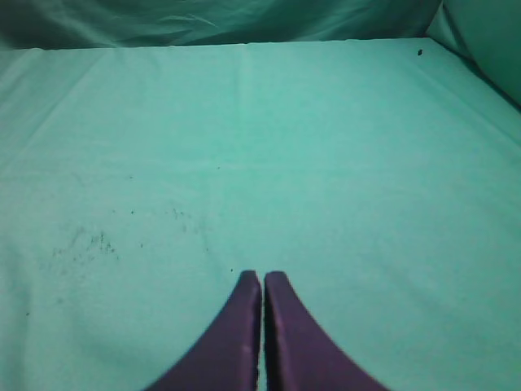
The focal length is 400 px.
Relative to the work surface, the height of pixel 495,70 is 0.8 inches.
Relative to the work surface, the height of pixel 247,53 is 0.0 inches.
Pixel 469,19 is 2.1 inches above the work surface.
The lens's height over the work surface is 9.1 inches.
